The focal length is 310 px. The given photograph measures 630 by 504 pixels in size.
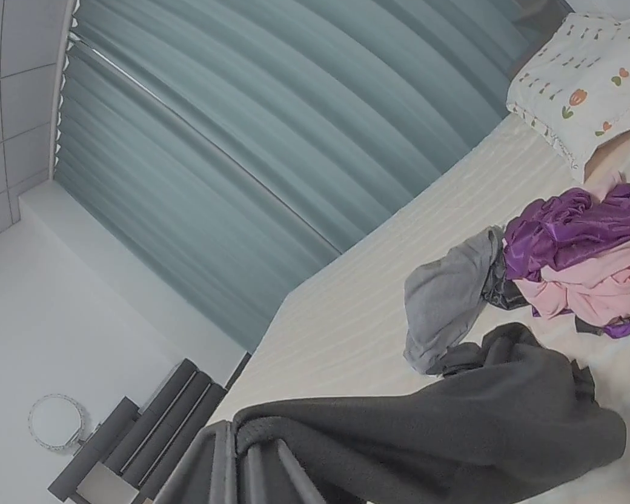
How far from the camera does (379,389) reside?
2.182ft

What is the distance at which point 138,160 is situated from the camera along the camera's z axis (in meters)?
2.109

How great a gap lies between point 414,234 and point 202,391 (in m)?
2.391

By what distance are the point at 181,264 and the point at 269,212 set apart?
1.126 m

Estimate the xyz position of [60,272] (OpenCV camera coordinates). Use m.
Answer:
(-2.534, 0.195, 2.480)

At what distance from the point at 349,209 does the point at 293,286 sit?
0.787m

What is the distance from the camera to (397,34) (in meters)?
1.312

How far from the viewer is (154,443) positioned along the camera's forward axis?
6.757 ft

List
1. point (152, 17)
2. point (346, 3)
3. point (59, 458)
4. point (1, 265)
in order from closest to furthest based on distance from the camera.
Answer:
1. point (346, 3)
2. point (152, 17)
3. point (59, 458)
4. point (1, 265)

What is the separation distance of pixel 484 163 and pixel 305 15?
1.070 m

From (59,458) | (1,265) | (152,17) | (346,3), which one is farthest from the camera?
(1,265)

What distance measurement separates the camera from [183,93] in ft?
5.648

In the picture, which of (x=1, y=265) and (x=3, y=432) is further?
(x=1, y=265)

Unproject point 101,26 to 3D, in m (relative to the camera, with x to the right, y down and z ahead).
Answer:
(-1.339, -1.589, 1.526)

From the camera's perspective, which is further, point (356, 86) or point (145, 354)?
point (145, 354)

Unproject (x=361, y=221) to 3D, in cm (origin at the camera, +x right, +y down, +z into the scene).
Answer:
(27.8, -18.0, 191.1)

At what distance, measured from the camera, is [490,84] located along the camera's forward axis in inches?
52.07

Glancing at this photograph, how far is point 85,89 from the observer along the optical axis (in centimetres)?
184.6

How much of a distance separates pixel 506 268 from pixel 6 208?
3.717 meters

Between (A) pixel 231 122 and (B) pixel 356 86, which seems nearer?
(B) pixel 356 86

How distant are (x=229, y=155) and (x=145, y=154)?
2.443 ft

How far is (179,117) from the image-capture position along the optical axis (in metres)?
1.823

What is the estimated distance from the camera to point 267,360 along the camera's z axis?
134.4cm
